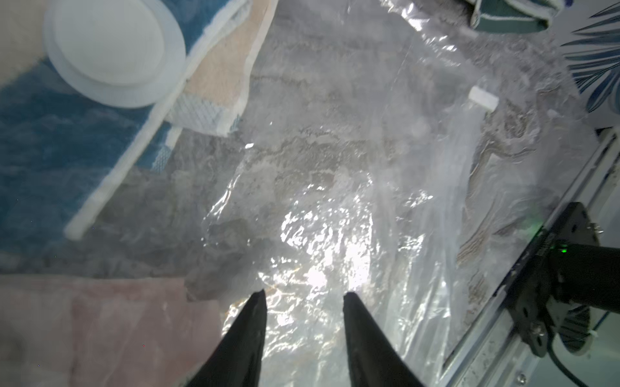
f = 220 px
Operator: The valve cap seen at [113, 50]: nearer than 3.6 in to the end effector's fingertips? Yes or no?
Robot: no
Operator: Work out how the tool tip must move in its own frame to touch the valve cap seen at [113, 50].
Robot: left 3.5 in, then up 3.7 in, then forward 2.1 in
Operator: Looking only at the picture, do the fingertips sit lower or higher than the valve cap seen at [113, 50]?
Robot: lower
